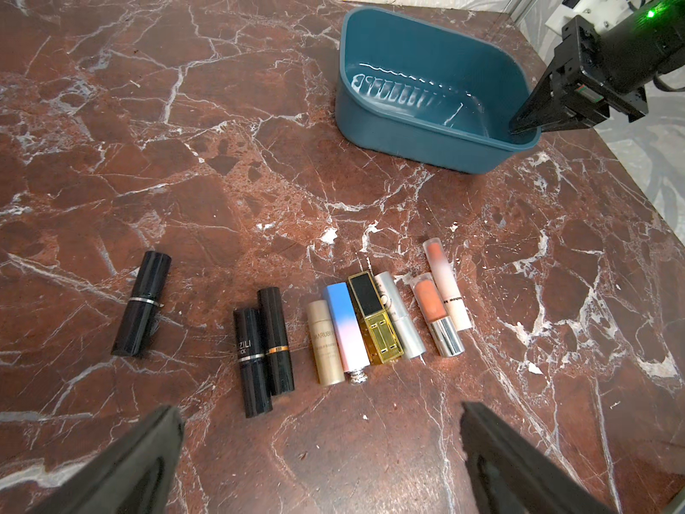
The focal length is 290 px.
Q: distance from camera to the point at (171, 111)?
1: 11.4in
2: 69.7in
3: 20.9in
4: 38.1in
A: 1: 11.4in
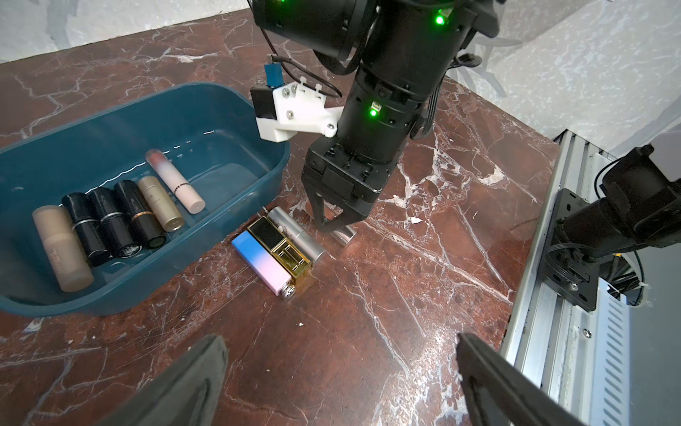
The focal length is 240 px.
Q: distance from camera to the point at (447, 282)?
1: 11.4in
2: 21.1in
A: 1: 11.4in
